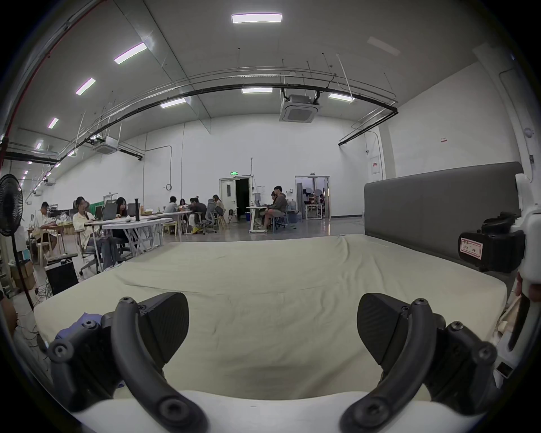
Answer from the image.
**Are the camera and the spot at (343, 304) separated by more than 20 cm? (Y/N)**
Y.

